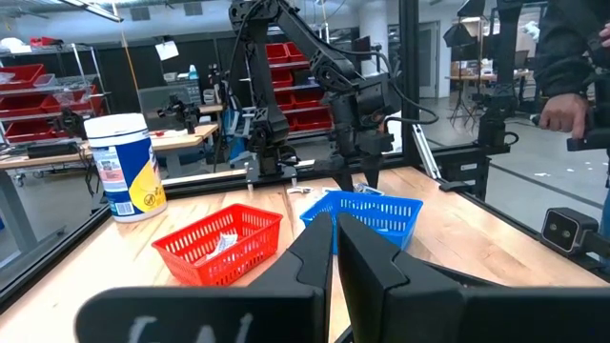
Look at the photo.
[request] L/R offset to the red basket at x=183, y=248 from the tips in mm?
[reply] I need to move sideways to line up with the red basket at x=183, y=248, and the move is 192 millimeters to the left.
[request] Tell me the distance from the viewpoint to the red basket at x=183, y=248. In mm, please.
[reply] From where the picture was taken, the red basket at x=183, y=248 is about 446 millimeters away.
